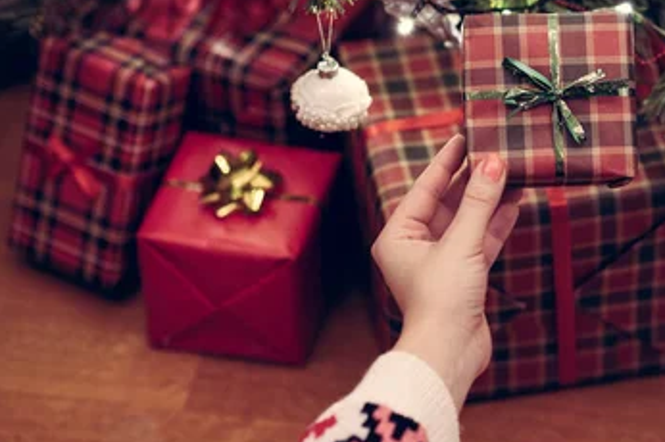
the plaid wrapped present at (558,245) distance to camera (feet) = 5
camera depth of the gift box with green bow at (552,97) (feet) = 4
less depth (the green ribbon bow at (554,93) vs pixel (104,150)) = green ribbon bow at (554,93)
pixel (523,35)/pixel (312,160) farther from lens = pixel (312,160)
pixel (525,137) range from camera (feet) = 4
